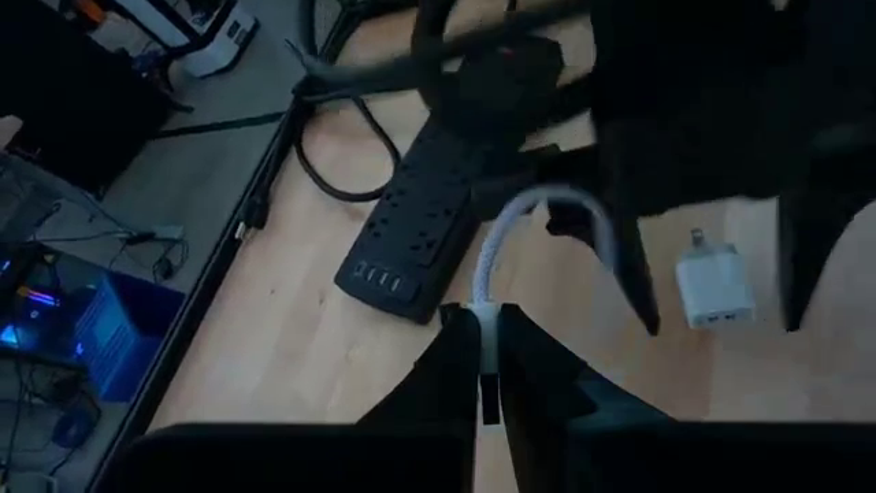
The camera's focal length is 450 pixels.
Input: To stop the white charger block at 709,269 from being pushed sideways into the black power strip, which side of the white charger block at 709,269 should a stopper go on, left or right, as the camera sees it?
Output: left
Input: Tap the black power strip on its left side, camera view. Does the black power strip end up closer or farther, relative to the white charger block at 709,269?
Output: closer
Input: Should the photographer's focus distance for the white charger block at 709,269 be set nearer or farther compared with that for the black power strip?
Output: nearer
